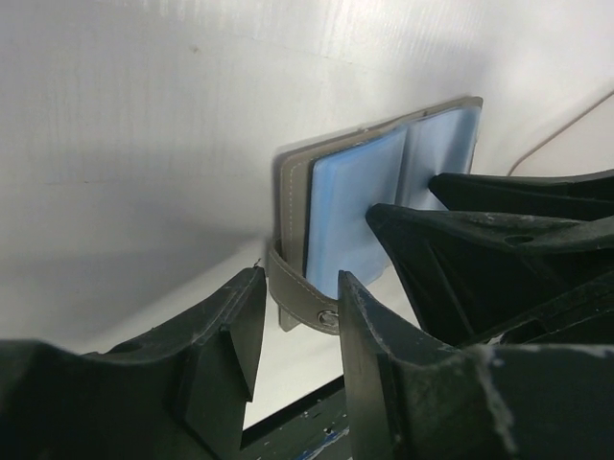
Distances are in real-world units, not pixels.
- point-to-point distance the spot at 119,300–the spot at 140,236: 2.6 cm
- the spot at 47,73 → the spot at 304,265 length: 13.0 cm
- estimated depth of the spot at 304,265: 19.2 cm
